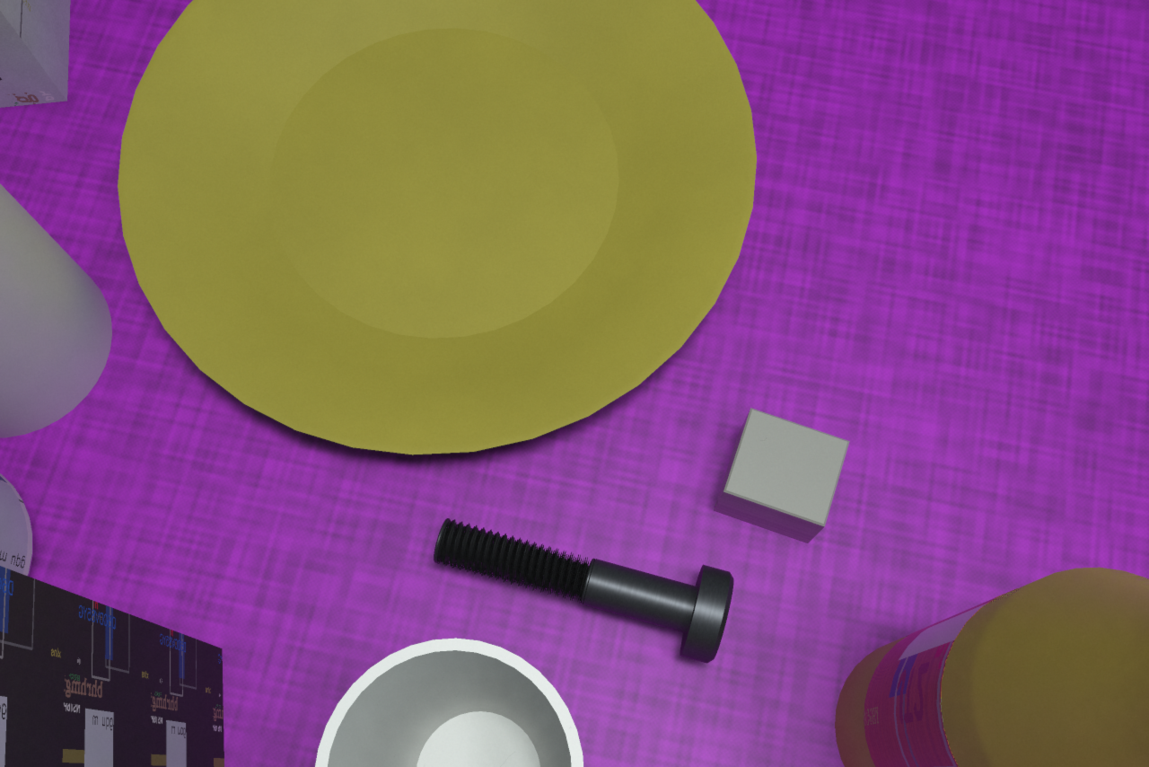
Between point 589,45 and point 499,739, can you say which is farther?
point 589,45

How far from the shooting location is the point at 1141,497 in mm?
404

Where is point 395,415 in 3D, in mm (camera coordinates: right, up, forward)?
(-61, -11, 393)

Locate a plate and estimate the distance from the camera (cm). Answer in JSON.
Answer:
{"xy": [435, 207], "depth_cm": 43.6}

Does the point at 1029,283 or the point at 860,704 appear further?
the point at 1029,283

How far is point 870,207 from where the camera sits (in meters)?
0.44

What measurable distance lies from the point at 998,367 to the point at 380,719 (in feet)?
0.83

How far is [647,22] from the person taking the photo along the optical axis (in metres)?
0.45

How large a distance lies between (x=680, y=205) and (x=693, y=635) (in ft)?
0.52

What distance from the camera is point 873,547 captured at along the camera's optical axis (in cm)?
39.8

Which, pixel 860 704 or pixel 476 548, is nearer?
pixel 860 704

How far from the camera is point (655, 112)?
17.42 inches

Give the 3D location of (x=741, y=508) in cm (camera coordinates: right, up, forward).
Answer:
(5.6, -4.2, 38.6)

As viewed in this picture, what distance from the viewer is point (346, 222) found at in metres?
0.43

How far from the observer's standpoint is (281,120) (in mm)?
447

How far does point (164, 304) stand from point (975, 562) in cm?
29.6

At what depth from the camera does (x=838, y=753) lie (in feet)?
1.23

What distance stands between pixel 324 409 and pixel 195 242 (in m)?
0.08
